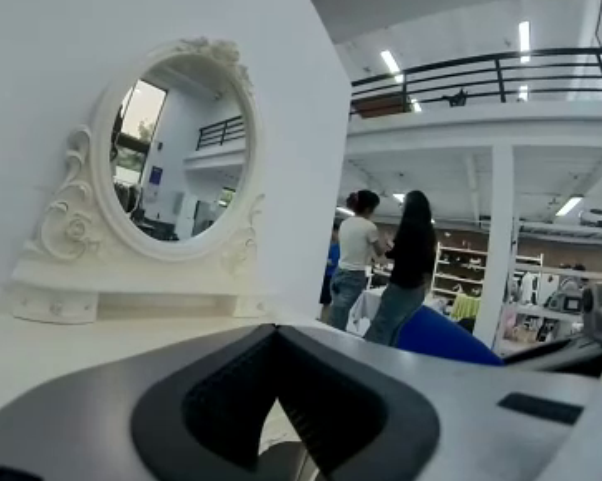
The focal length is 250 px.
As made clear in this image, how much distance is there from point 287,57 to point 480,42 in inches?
181.82

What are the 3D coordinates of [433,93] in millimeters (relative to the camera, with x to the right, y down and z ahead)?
(1844, -1911, 2860)

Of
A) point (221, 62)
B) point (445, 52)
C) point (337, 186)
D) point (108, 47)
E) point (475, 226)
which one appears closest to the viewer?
point (108, 47)

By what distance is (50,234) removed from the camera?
400 mm

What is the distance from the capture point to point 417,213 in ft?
5.610

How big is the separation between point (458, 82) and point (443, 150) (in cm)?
102.9

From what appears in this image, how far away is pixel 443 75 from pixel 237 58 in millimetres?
3333

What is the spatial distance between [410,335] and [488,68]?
147.64 inches

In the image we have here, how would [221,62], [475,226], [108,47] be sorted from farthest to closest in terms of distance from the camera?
[475,226]
[221,62]
[108,47]

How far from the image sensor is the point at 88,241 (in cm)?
47.0

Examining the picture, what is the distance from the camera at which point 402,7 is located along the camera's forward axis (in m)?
2.913

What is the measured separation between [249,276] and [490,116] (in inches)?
115.44

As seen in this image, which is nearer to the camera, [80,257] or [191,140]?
[80,257]

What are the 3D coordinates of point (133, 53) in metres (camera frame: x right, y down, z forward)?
(-0.427, -0.472, 0.451)

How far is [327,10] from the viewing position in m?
3.355

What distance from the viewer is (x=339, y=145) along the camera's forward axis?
1.308 meters

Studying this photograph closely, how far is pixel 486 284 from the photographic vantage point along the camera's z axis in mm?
2202

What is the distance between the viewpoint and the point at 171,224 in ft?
2.197

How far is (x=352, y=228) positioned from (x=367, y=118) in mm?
2016

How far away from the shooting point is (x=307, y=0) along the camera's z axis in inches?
37.39

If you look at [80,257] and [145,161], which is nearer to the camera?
[80,257]

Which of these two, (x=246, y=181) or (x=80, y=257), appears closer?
(x=80, y=257)

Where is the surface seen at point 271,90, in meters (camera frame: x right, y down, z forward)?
(-0.106, -0.566, 0.838)
